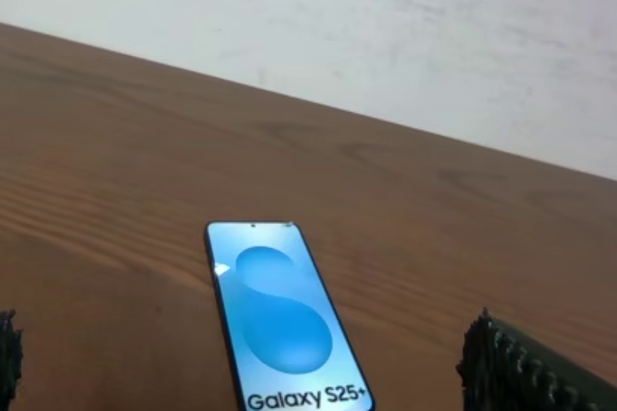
the phone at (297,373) distance (gripper tips) ... 7.8 inches
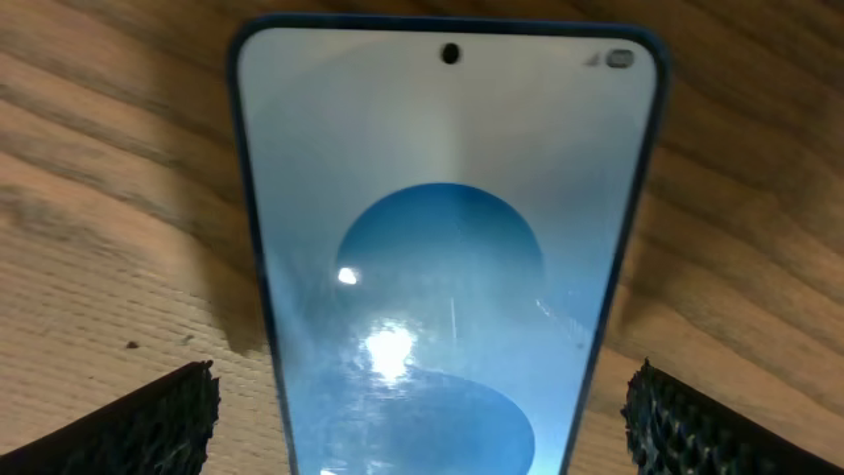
the phone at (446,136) distance (gripper tips) ... 2.2 inches
